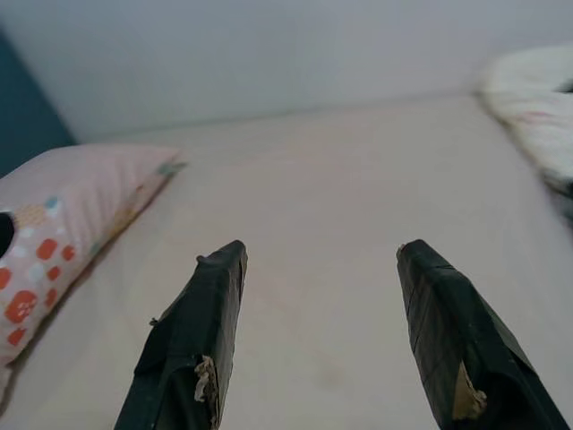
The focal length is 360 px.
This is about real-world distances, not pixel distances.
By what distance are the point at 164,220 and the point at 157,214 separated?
36 millimetres

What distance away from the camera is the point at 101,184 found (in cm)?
69.1

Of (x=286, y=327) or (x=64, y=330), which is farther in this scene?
(x=64, y=330)

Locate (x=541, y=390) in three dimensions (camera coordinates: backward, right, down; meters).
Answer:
(-0.060, 0.042, 0.030)

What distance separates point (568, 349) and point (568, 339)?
1.3 cm

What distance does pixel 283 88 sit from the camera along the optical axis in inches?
37.03

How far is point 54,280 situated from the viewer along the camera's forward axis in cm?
56.7

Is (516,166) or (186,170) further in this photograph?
(186,170)

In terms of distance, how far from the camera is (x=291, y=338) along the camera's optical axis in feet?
1.46

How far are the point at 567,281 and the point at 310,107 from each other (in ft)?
2.29

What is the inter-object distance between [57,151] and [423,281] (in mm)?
917

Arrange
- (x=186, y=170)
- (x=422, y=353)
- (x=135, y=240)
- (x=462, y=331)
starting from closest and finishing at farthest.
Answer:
(x=462, y=331) → (x=422, y=353) → (x=135, y=240) → (x=186, y=170)

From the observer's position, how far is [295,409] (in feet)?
1.24

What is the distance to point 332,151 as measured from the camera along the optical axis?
2.573ft

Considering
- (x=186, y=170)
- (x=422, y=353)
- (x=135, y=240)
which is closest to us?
(x=422, y=353)

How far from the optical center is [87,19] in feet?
3.04

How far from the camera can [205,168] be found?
847 mm

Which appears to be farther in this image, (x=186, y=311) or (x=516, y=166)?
(x=516, y=166)

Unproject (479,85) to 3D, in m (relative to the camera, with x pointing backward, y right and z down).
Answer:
(-0.813, 0.437, -0.283)

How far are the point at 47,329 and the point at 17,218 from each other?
18.8 cm

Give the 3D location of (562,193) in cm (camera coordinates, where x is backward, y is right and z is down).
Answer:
(-49.3, 37.9, -2.5)

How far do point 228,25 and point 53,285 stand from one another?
680 mm

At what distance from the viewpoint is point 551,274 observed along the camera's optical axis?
43.3cm
